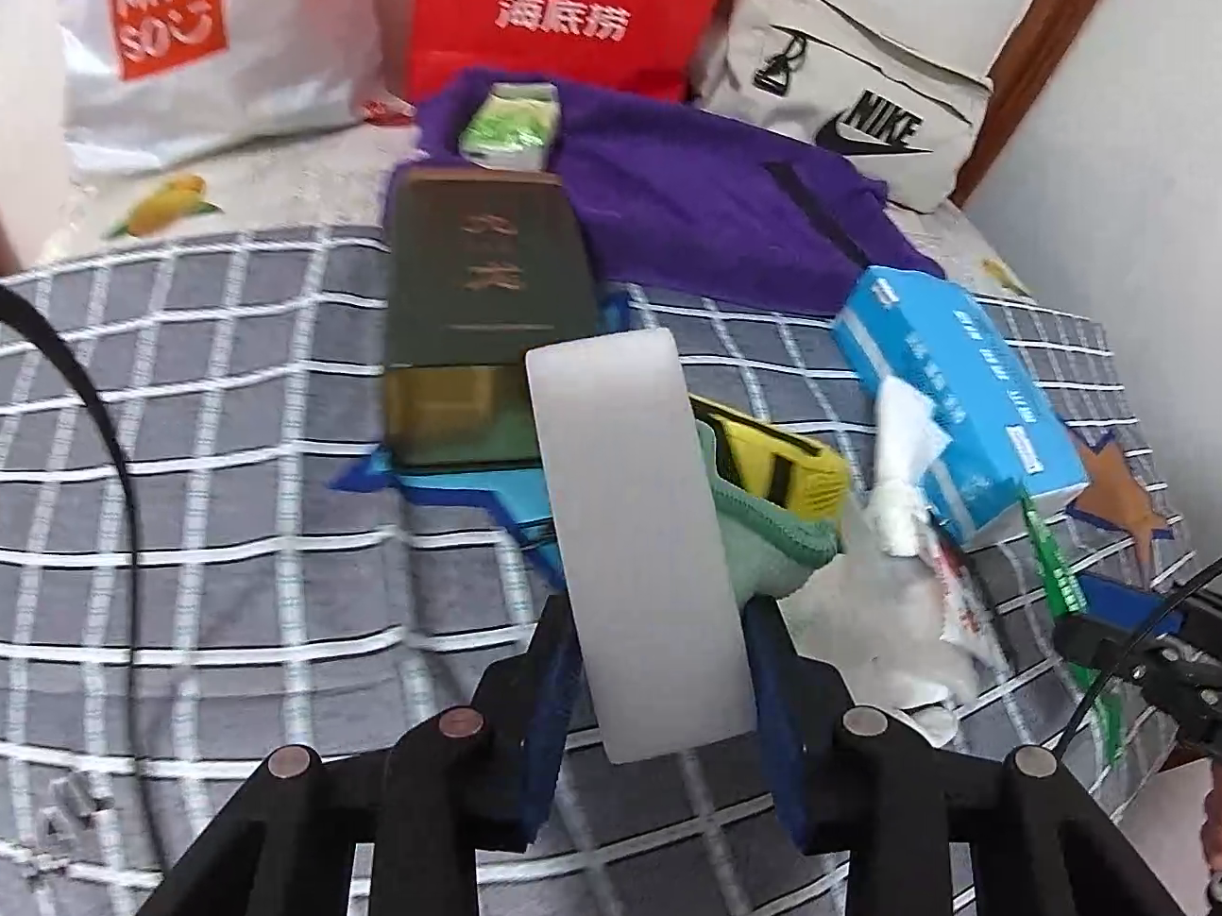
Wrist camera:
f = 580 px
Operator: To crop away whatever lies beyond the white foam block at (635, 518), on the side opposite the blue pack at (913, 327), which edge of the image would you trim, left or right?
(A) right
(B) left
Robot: B
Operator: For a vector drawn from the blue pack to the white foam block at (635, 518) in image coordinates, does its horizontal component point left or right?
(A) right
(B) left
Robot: B
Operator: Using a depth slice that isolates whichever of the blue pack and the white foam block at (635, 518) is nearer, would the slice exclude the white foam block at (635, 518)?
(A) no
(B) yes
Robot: A
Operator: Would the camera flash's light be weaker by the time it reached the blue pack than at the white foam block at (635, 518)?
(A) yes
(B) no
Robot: A
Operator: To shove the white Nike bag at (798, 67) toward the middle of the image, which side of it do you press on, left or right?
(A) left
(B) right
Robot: B
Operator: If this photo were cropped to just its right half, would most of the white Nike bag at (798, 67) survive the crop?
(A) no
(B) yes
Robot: B
